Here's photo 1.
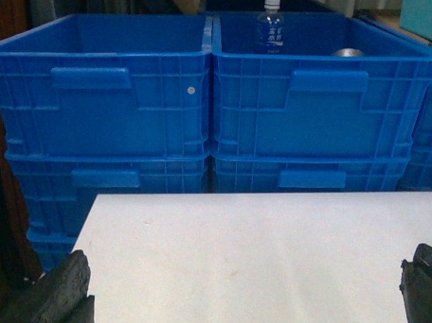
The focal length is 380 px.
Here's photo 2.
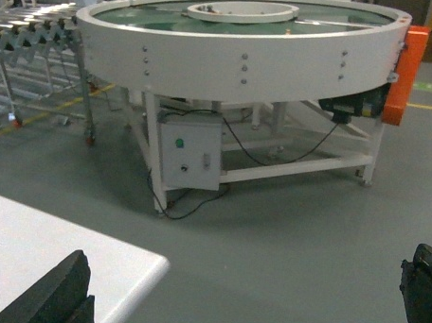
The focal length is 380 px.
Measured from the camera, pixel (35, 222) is 52.8 cm away.
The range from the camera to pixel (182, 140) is 161.8 cm.
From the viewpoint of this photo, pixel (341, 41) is 142.5 cm away.
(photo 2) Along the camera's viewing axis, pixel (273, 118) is 224.5 cm out.
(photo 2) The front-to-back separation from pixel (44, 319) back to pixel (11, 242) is 41.8 cm.
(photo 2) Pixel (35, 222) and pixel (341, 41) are 126.1 cm apart.
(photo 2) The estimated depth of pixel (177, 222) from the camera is 178.6 cm.
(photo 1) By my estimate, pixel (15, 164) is 58.3 cm from the camera.
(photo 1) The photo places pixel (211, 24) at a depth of 75.0 cm.
